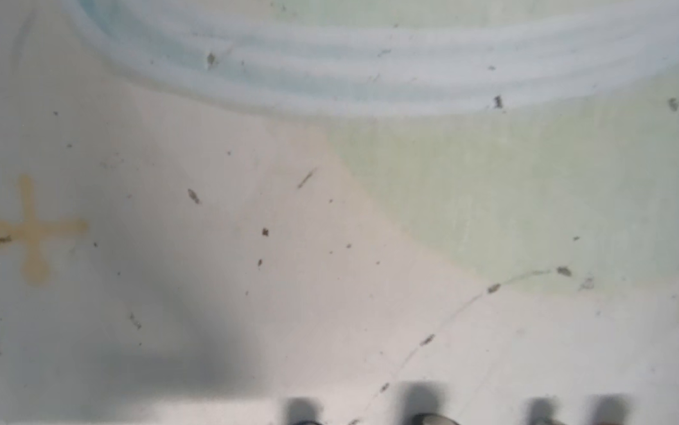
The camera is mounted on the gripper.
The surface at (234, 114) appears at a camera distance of 4.0 inches.
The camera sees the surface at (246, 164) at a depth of 4.1 inches.
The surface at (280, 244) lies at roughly 4.3 inches from the camera.
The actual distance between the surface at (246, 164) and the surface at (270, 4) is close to 1.3 inches.
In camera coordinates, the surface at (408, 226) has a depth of 4.8 inches.
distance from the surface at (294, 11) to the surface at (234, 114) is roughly 1.0 inches
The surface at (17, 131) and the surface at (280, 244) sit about 2.6 inches from each other.
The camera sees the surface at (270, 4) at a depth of 4.0 inches.
